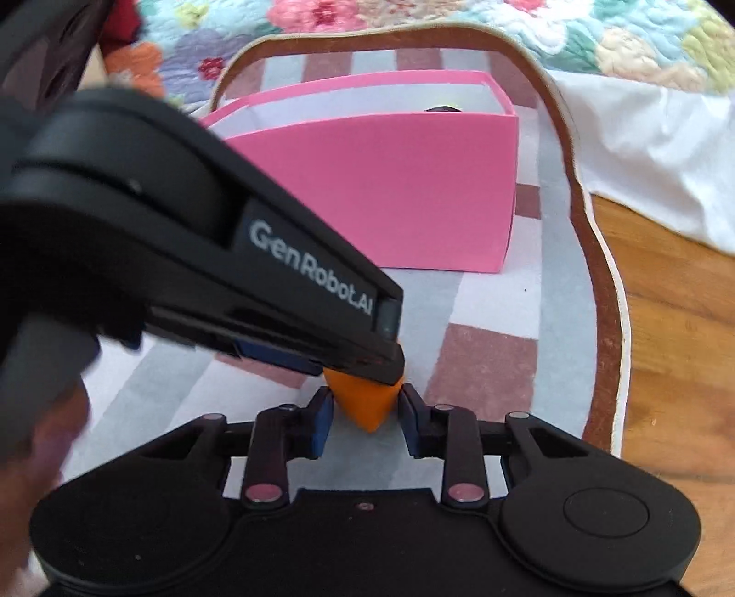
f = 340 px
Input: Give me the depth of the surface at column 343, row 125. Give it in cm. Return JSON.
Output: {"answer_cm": 16.8}
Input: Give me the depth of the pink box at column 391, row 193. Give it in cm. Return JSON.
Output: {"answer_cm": 19.6}
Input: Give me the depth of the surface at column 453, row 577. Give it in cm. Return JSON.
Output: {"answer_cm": 3.8}
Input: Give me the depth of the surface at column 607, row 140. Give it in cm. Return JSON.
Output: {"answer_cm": 25.0}
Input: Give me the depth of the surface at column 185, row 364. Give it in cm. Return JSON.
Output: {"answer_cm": 20.8}
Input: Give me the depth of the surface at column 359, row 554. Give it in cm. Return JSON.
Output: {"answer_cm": 4.3}
